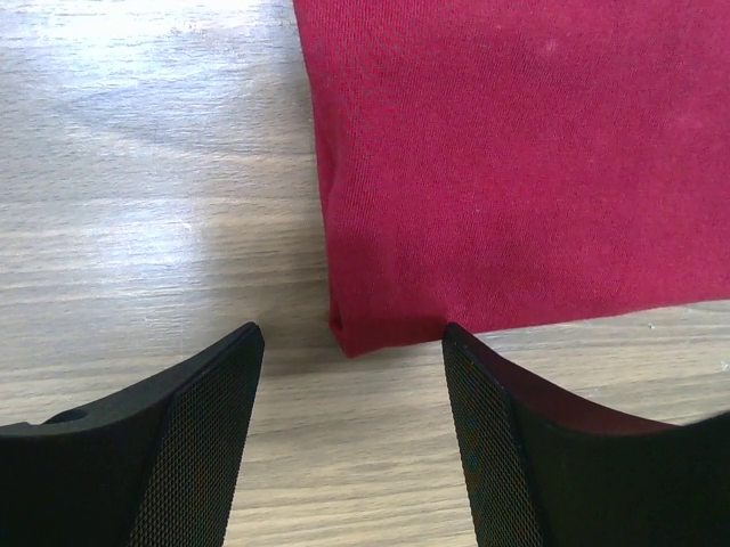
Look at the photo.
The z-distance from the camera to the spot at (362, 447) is 18.2 centimeters.
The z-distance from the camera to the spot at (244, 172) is 13.3 centimeters.
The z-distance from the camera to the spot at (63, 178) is 12.7 centimeters.
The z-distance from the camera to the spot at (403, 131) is 13.0 centimeters.
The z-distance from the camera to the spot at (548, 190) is 14.4 centimeters.
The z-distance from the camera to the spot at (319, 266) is 14.8 centimeters.
